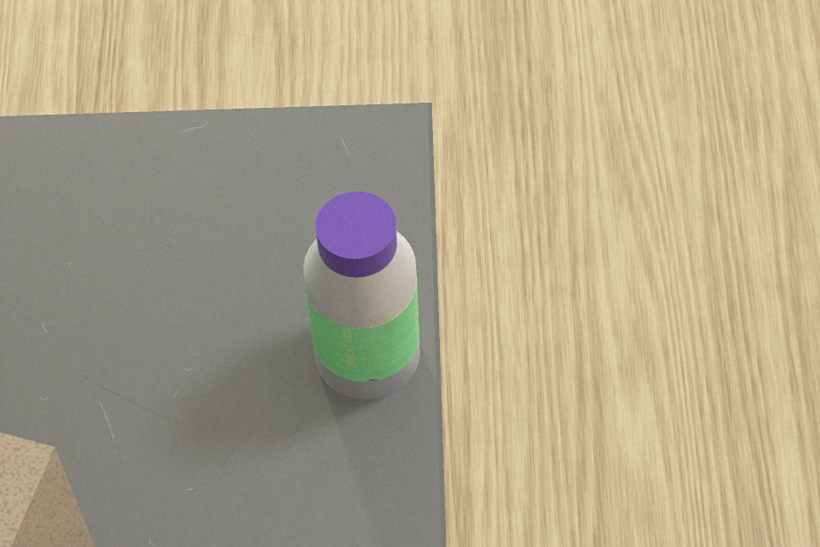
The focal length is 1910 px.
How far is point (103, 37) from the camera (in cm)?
184.4
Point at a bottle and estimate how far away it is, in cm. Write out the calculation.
Location: (362, 297)
Edges: (307, 298), (416, 291)
Apparent span = √((416 - 307)² + (298 - 291)²) = 109 px
True span ≈ 4.2 cm
Depth = focal length · true span / apparent span = 1910 · 4.2 / 109 = 73.6 cm
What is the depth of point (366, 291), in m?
0.715
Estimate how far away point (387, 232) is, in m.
0.706
